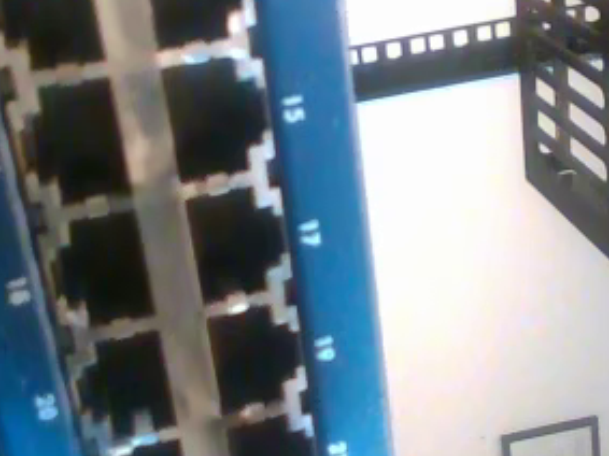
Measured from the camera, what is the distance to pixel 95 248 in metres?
0.14

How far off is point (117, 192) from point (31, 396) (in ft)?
0.08

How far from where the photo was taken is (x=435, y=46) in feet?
3.08

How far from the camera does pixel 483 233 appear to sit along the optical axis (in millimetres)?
4587

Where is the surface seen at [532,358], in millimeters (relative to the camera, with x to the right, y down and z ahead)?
(865, 493, 4937)

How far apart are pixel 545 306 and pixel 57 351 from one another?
4761mm

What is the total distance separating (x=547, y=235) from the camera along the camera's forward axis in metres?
4.65

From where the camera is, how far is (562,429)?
5225 mm

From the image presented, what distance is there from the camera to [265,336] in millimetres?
145

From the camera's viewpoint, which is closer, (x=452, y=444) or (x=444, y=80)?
(x=444, y=80)

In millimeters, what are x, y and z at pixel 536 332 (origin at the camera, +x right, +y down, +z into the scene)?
(869, 390, 4873)

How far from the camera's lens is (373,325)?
0.15 m

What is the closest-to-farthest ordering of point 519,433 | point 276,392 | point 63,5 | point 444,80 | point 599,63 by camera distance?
point 63,5 < point 276,392 < point 599,63 < point 444,80 < point 519,433

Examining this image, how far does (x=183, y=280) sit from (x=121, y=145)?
0.02m

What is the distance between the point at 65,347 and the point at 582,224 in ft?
1.44

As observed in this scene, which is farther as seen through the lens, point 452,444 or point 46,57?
point 452,444

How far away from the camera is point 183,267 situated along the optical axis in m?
0.14

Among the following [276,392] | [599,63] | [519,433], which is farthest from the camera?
[519,433]

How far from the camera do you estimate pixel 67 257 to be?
0.448 ft

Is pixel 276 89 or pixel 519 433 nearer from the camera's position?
pixel 276 89

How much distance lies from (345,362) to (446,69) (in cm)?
78.2

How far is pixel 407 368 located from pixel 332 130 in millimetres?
4759

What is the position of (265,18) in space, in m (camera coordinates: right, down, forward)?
(-0.004, -0.021, 0.132)
